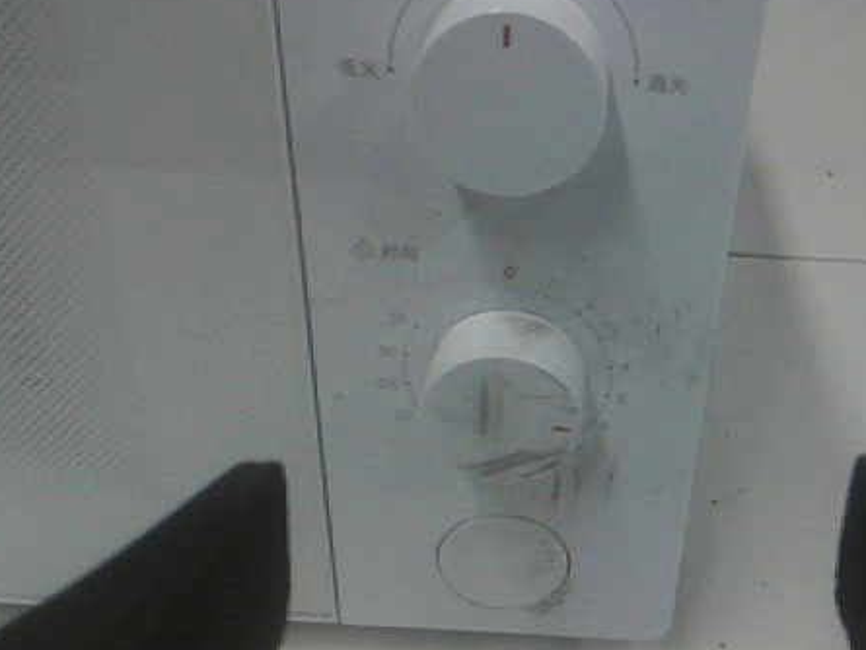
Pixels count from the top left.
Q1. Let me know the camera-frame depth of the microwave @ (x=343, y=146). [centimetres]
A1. Around 19.9 centimetres.

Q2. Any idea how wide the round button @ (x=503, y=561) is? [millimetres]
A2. Around 35 millimetres.

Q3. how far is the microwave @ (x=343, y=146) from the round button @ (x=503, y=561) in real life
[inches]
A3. Around 4.8 inches.

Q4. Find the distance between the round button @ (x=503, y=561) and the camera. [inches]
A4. Around 10.2 inches.

